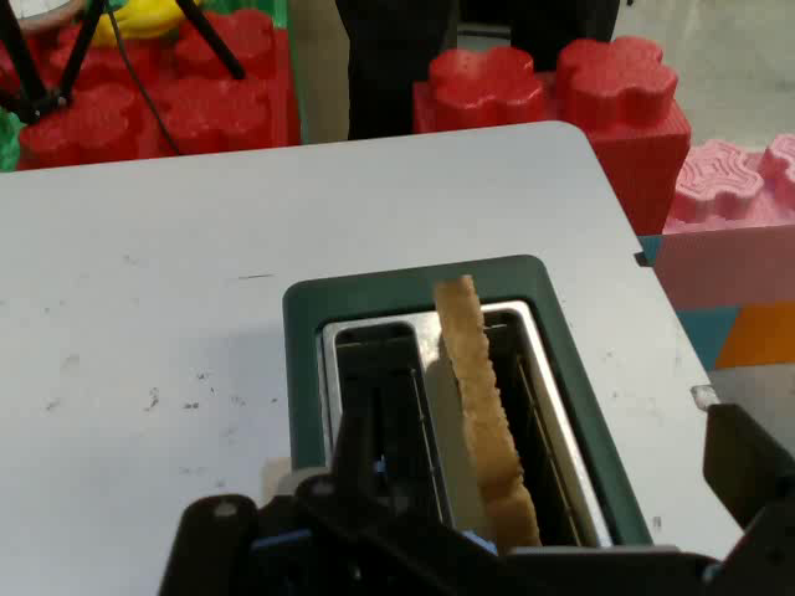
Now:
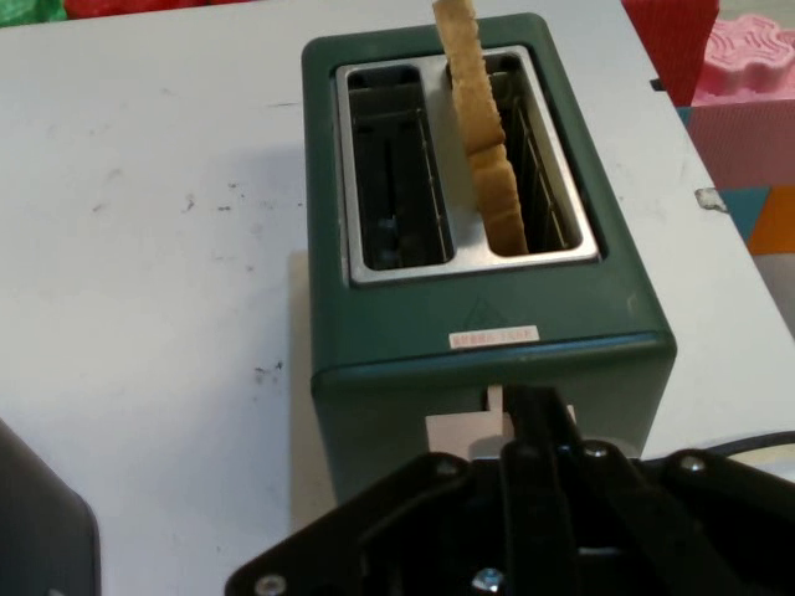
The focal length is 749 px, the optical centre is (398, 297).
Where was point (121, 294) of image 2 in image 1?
[75, 518]
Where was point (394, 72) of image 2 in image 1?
[386, 328]
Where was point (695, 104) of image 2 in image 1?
[665, 232]
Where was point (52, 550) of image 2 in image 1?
out of view
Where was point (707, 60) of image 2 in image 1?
[677, 189]
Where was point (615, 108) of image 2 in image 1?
[601, 286]
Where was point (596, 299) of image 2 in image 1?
out of view
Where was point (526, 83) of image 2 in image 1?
[528, 344]
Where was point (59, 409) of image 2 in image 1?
out of view
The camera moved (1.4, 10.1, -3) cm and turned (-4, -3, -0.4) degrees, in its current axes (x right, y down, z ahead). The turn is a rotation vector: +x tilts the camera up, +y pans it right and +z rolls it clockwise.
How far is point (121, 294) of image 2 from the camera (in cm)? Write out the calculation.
In image 1: (75, 518)
Lens distortion: small
Corrected for the turn = (75, 518) rotated by (4, 3, 0.4) degrees = (124, 456)
Shift in y = 456 - 294 = 162 px
Pixels from centre = 456 - 297 = 159 px
Depth = (focal length * move down - pixels from centre * move ahead) / shift = (749 * 10.1 - 159 * (-3)) / 162 = (7564.9 - (-477)) / 162 = 8041.9 / 162 = 49.6 cm
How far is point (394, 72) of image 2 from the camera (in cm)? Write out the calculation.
In image 1: (386, 328)
Lens distortion: small
Corrected for the turn = (386, 328) rotated by (4, 3, 0.4) degrees = (425, 276)
Shift in y = 276 - 72 = 204 px
Pixels from centre = 276 - 297 = -21 px
Depth = (focal length * move down - pixels from centre * move ahead) / shift = (749 * 10.1 - (-21) * (-3)) / 204 = (7564.9 - 63) / 204 = 7501.9 / 204 = 36.8 cm
